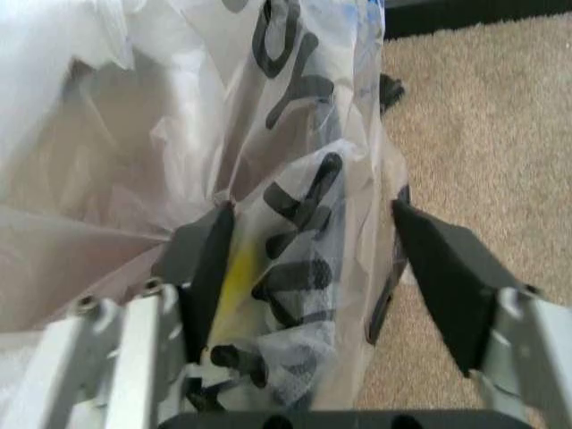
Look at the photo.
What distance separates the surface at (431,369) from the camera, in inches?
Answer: 11.6 inches
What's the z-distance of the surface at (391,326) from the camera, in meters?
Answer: 0.314 meters
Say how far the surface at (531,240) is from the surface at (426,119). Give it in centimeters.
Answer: 16.1 centimeters
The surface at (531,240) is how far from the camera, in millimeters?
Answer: 326 millimeters
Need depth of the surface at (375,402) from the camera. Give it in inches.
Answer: 11.7 inches
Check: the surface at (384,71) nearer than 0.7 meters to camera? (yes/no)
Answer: Yes
